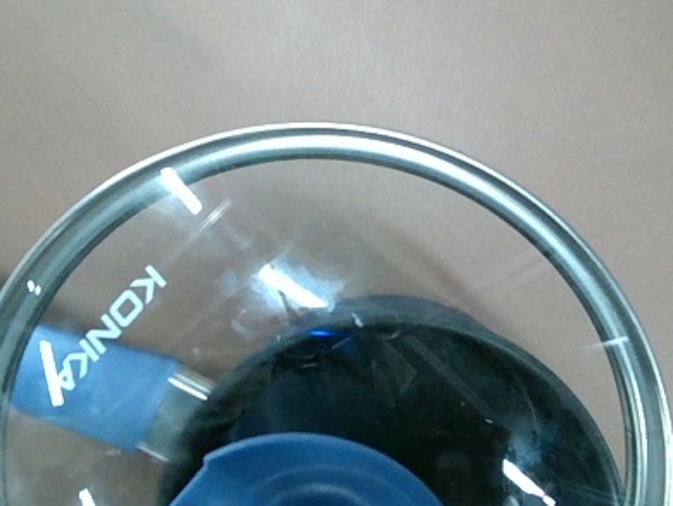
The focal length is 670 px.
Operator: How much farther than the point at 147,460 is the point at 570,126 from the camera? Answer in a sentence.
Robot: With the point at 147,460 set to zero depth, the point at 570,126 sits at 54 millimeters.
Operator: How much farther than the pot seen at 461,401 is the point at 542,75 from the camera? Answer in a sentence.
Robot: With the pot seen at 461,401 set to zero depth, the point at 542,75 sits at 128 millimeters.
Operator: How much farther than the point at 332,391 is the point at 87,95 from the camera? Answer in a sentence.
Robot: With the point at 332,391 set to zero depth, the point at 87,95 sits at 145 millimeters.
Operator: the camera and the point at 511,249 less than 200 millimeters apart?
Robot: No
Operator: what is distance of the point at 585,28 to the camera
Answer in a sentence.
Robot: The point at 585,28 has a depth from the camera of 300 millimeters.
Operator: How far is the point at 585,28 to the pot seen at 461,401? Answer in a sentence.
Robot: The actual distance between the point at 585,28 and the pot seen at 461,401 is close to 206 millimeters.
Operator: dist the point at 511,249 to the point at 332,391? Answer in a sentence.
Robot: In the real scene, the point at 511,249 and the point at 332,391 are separated by 166 millimeters, point to point.
